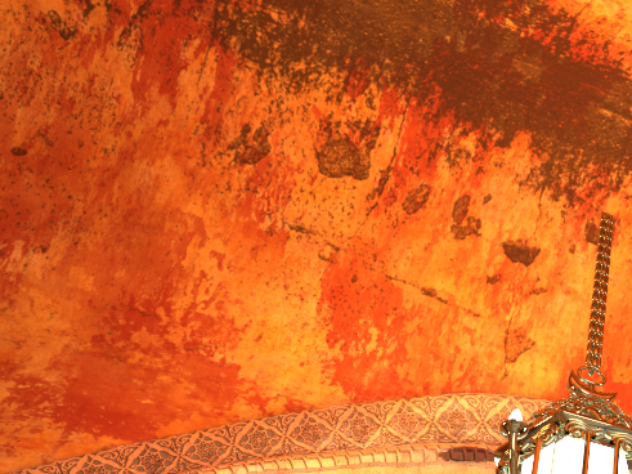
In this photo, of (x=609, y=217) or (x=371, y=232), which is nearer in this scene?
(x=609, y=217)

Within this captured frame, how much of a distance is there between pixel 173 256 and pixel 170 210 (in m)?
0.19

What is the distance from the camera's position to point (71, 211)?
4652mm

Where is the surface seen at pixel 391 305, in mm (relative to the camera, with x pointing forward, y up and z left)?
(4529, -273, -296)

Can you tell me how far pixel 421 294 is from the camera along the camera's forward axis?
14.9ft

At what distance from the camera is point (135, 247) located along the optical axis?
15.1ft

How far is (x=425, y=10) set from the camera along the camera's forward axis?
13.5 ft

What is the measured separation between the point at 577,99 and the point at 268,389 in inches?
63.5

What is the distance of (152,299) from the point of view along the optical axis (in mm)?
4536

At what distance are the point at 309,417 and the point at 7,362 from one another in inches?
42.0

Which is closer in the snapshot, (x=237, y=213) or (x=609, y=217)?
(x=609, y=217)

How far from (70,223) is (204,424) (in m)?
0.95

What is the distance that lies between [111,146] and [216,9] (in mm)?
685

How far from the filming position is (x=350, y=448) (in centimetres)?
421

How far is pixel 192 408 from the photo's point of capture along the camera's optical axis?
14.2ft

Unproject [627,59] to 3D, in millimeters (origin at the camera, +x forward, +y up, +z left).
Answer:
(3919, 650, -1081)

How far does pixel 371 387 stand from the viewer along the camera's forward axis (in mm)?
4417

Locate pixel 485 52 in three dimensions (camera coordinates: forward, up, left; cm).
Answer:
(416, 69, -61)

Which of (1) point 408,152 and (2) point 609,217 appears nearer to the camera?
(2) point 609,217

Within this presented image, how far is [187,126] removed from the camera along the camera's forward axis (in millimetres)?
4648

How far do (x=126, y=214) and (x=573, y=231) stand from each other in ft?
5.70
